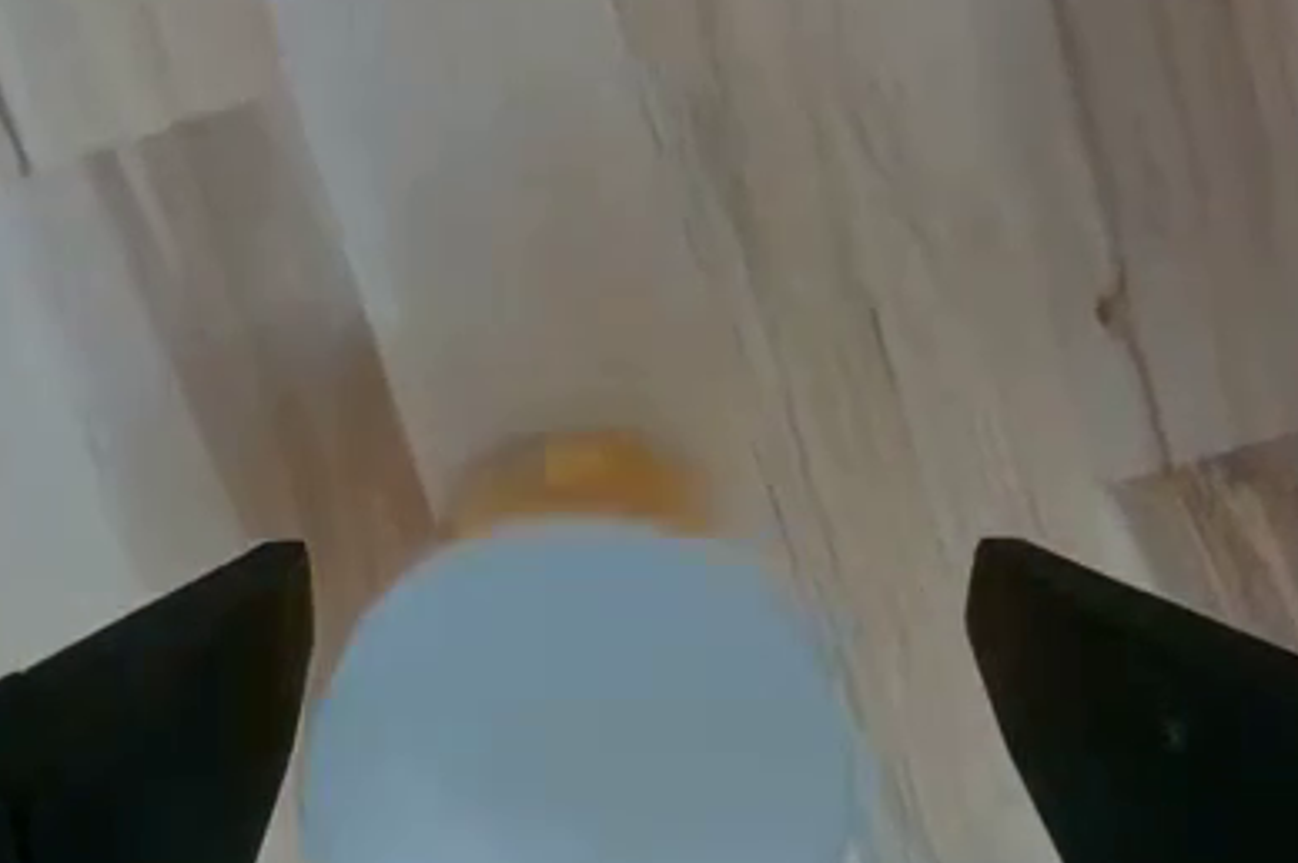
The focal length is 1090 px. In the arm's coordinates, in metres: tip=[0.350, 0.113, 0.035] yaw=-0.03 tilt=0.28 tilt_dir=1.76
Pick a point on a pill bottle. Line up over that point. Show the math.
Pill bottle: pixel (580, 760)
Spot straight below the gripper: (653, 590)
Gap right in the image: about -0.007 m
Gap up in the image: about -0.007 m
Image right, in the arm's axes = (cos(yaw), sin(yaw)) = (cos(-0.03), sin(-0.03)) = (1.000, -0.030)
Image up, in the arm's axes = (-sin(yaw), cos(yaw)) = (0.030, 1.000)
Move = gap right * image right + gap up * image up = -0.007 * (1.000, -0.030) + (-0.007) * (0.030, 1.000) = (-0.007, -0.007) m
New position = tip + move = (0.350, 0.113) + (-0.007, -0.007) = (0.343, 0.106) m
Distance to move = sqrt((-0.007)^2 + (-0.007)^2) = 0.010 m
Lined up to begin with (within 0.02 m)? 0.010 < 0.02, so yes
